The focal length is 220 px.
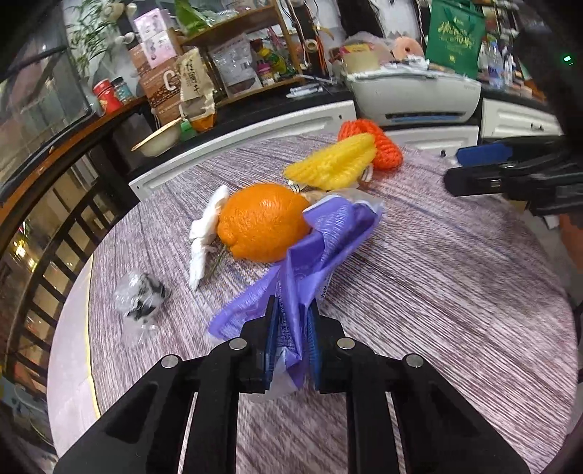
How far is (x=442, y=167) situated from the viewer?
0.23 m

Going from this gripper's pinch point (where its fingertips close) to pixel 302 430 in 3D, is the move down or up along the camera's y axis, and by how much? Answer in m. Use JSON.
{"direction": "down", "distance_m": 0.080}

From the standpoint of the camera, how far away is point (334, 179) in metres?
0.18

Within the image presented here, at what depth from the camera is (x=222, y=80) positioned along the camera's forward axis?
600 millimetres

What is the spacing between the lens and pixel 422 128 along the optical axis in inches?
20.27

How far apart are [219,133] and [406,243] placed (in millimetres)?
570

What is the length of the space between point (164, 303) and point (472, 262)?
295mm

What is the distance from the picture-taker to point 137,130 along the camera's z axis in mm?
846

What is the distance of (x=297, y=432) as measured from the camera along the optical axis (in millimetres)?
103

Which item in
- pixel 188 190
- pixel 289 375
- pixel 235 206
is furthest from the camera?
pixel 188 190

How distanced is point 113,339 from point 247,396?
196 mm

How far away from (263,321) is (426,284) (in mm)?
125

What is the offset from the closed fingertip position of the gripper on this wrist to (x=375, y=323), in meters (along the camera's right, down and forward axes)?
(0.057, 0.019, 0.009)

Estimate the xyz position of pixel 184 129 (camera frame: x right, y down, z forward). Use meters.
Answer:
(-0.364, -0.390, 0.623)

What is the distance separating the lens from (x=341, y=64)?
0.45 meters

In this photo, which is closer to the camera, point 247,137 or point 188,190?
point 188,190

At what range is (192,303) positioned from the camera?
19.5 centimetres

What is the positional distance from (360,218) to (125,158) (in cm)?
137.5

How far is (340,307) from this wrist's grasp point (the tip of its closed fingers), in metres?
0.04

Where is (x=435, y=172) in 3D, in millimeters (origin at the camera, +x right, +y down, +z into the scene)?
(174, -88, 222)

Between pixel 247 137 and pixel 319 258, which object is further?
pixel 247 137

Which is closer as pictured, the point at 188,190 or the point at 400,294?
the point at 400,294

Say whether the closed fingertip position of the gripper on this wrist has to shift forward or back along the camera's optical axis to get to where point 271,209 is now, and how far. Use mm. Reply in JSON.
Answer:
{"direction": "forward", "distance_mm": 43}

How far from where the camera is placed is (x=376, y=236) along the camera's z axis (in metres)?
0.19

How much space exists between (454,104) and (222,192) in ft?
2.15

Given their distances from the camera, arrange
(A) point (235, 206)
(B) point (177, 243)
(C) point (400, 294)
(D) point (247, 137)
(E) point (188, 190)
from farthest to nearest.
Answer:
1. (D) point (247, 137)
2. (E) point (188, 190)
3. (B) point (177, 243)
4. (A) point (235, 206)
5. (C) point (400, 294)

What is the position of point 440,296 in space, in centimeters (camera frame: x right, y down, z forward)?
(10.8, 3.8, 13.4)
